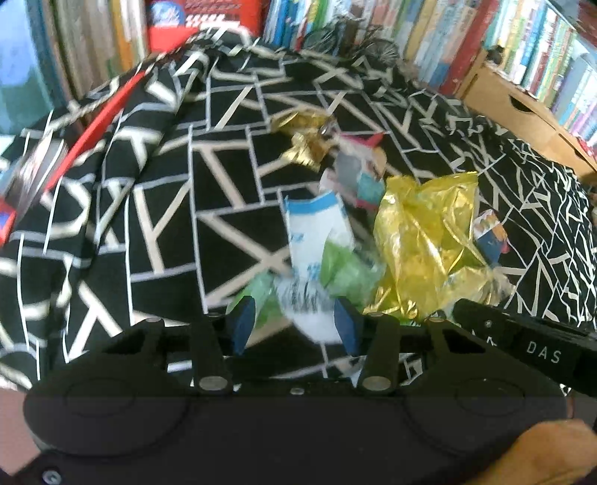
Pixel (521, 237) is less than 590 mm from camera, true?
yep
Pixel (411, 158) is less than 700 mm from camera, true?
yep
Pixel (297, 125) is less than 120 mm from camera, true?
nope
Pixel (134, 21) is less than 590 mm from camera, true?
yep
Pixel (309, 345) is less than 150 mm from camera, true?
nope
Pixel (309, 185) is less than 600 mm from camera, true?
yep
